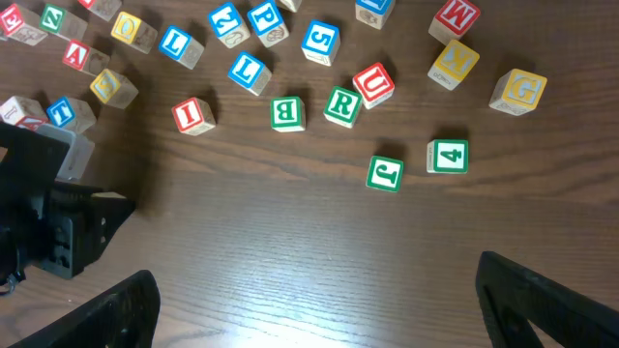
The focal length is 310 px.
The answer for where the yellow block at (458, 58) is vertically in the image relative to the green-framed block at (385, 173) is up.
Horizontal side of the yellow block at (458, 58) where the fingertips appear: left
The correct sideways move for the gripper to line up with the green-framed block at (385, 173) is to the right.
